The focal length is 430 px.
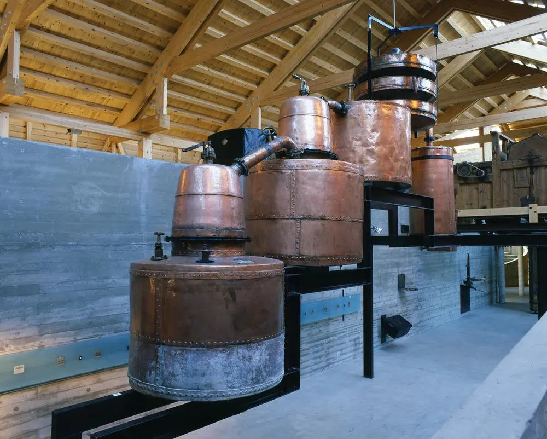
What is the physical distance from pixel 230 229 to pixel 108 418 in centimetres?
155

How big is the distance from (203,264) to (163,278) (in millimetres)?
264

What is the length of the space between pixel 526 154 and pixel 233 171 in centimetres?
761

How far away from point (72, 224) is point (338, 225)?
2.48 meters

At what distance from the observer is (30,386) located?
3.65 m

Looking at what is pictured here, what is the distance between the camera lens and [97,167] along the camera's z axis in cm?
424

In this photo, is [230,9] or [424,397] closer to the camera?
[424,397]

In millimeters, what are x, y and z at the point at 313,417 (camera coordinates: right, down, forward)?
(479, 2396, 5188)

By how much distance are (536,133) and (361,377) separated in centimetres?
595

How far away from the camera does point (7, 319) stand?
3.58m

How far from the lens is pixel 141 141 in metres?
8.84

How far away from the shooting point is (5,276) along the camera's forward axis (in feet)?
11.8

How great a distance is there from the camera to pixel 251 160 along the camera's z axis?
3512mm

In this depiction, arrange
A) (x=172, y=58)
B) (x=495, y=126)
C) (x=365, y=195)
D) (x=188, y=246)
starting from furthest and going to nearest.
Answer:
(x=495, y=126)
(x=172, y=58)
(x=365, y=195)
(x=188, y=246)

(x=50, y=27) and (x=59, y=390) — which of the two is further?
(x=50, y=27)

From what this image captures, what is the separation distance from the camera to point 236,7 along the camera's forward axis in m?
8.67

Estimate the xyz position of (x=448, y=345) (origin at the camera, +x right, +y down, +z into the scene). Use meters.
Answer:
(3.49, 2.51, 8.56)

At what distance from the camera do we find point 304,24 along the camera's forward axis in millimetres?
9430

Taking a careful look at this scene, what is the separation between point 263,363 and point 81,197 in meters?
2.45

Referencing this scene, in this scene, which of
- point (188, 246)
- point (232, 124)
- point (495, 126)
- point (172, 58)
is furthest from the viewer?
point (495, 126)

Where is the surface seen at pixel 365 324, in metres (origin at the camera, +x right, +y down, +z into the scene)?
(1.38, 1.58, 6.46)

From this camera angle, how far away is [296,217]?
3.88m

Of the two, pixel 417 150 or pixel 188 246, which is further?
pixel 417 150
